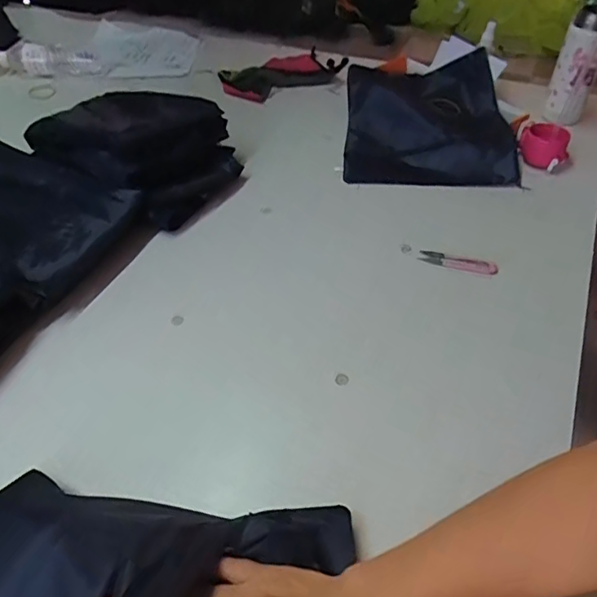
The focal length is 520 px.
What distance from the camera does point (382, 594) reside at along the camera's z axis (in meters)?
0.333

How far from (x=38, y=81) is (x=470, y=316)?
40.62 inches

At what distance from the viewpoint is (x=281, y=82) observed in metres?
1.107

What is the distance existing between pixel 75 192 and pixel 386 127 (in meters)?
0.518

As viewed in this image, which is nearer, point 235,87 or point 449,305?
point 449,305

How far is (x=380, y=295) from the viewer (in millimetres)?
760

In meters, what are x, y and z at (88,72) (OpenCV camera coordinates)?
(-0.458, -0.493, 1.139)

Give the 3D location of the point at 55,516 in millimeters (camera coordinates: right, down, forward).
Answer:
(-187, 167, 401)

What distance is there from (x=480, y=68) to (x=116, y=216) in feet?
2.276

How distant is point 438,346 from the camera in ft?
2.481

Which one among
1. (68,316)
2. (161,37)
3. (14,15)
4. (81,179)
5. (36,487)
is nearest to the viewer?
(36,487)

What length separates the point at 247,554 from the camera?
39.5cm

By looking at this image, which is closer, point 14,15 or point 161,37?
point 161,37

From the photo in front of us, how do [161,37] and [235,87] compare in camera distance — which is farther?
[161,37]

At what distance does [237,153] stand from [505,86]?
1.702 ft

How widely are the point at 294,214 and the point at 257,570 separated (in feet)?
1.750

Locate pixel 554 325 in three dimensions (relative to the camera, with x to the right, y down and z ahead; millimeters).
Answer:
(354, 37, 725)

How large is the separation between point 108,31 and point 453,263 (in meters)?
1.119

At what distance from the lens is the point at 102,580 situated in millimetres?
343

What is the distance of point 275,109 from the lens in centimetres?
99.5

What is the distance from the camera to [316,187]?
833 millimetres

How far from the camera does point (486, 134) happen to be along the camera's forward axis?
89.7 centimetres

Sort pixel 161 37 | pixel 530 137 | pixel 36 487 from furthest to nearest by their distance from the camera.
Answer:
pixel 161 37, pixel 530 137, pixel 36 487
